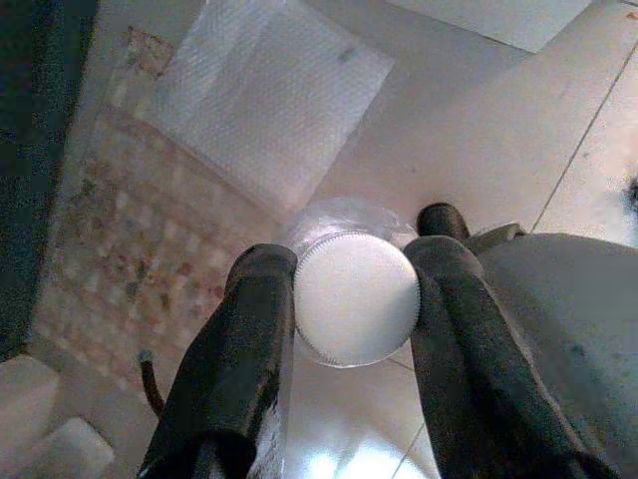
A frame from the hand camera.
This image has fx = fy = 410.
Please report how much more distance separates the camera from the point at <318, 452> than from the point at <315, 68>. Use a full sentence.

How much farther the point at <318, 452> is than the point at <315, 68> from the camera: 134 millimetres.

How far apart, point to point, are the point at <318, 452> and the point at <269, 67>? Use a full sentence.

In the real scene, the point at <318, 452> and the point at <269, 67> are separated by 650 millimetres, point to point.

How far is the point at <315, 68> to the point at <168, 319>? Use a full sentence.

The distance from the point at <315, 68> to the point at <168, 319> is 509 millimetres.

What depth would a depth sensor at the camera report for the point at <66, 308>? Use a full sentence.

The image puts the point at <66, 308> at a depth of 812 millimetres.

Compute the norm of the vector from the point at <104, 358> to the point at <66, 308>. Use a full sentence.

A string stretched from the point at <104, 358> to the point at <66, 308> would measure 125 millimetres.

